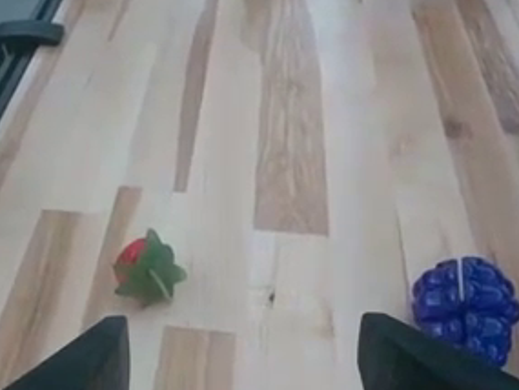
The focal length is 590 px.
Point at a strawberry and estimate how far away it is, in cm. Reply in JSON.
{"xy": [148, 274], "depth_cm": 30.9}
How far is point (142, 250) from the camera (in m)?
0.31
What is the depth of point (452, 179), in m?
0.40
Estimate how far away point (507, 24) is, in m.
0.53
